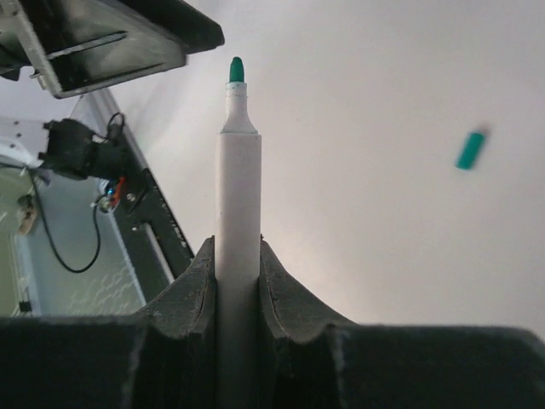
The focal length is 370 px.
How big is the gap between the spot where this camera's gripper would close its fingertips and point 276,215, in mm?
284

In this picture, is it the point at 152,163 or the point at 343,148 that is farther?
the point at 152,163

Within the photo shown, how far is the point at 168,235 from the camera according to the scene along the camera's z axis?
546 millimetres

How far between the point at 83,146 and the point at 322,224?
0.404 metres

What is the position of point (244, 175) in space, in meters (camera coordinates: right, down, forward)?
(-0.007, -0.008, 0.096)

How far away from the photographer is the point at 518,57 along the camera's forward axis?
1.018 ft

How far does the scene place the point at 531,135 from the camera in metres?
0.296

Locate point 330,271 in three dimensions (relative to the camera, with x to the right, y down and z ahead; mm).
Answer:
(58, 68, 379)

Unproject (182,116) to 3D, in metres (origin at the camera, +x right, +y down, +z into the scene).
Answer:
(-0.144, -0.140, 0.574)

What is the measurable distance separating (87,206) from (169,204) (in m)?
0.269

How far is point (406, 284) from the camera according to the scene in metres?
0.333

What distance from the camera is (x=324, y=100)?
41.6 centimetres

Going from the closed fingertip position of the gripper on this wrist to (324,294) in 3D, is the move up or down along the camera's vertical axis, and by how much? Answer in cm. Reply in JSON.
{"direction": "down", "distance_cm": 7.4}

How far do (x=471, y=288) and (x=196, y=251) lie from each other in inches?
13.06

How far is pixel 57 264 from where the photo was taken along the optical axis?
0.764 m

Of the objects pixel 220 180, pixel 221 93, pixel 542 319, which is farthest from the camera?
pixel 221 93

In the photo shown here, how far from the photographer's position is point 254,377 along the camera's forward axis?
10.0 centimetres

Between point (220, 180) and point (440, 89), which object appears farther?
point (440, 89)

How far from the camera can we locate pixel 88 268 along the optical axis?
67.4cm

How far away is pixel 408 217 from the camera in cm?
34.2

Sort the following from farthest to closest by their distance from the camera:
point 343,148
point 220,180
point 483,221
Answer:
1. point 343,148
2. point 483,221
3. point 220,180

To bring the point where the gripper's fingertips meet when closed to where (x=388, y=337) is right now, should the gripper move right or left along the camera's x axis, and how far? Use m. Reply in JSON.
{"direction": "right", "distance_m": 0.025}

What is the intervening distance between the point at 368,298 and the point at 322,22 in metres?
0.314

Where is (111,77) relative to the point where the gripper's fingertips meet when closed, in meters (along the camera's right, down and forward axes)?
(-0.082, -0.093, 0.062)

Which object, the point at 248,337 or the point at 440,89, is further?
the point at 440,89

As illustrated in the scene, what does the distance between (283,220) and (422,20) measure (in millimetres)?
244

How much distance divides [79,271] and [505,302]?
0.691m
